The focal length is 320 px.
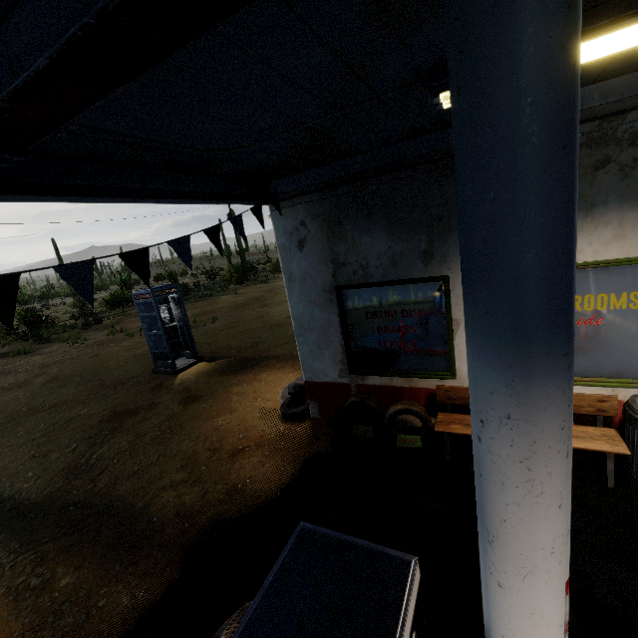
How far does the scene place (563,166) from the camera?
73 cm

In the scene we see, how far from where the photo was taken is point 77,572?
151 inches

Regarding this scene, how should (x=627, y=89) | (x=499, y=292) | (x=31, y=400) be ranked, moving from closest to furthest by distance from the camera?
(x=499, y=292)
(x=627, y=89)
(x=31, y=400)

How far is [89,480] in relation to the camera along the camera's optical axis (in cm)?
552

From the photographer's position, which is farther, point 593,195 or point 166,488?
point 166,488

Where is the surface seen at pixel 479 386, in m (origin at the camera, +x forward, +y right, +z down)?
(0.97, 0.49, 0.20)

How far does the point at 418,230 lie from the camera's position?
4406mm

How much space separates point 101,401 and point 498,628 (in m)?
10.3

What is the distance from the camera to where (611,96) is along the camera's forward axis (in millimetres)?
3080

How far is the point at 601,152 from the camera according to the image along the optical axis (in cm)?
337

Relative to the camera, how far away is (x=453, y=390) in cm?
469

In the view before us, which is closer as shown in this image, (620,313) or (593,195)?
(593,195)

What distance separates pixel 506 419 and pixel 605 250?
3922mm

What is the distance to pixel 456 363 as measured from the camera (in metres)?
4.71

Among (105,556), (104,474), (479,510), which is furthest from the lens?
(104,474)

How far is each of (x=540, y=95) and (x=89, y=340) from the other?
21.4m

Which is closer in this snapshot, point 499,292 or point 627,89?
point 499,292

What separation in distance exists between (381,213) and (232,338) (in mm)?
9849

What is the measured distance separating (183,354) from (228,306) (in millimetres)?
10478

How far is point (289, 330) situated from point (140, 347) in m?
7.08

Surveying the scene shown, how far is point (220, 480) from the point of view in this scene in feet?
16.3

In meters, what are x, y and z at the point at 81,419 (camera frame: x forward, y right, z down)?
(7.98, -5.95, 2.51)

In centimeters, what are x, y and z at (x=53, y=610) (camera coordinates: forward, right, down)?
(345, -287, 315)
